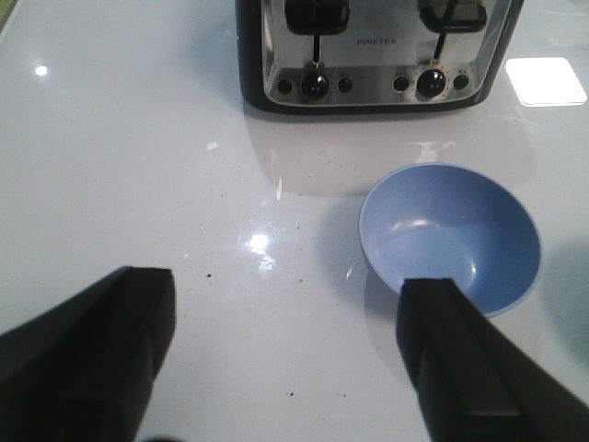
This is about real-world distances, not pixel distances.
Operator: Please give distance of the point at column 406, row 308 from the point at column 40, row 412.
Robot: Around 7.3 centimetres, point to point.
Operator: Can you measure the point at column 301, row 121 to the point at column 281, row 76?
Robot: Estimated: 6.1 centimetres.
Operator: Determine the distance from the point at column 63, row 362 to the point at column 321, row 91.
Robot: Around 40.2 centimetres.
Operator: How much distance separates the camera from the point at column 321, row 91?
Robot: It's roughly 44.9 centimetres from the lens.
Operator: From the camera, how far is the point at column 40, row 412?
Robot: I'd say 6.8 centimetres.
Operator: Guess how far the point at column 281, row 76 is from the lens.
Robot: 44.3 centimetres or so.
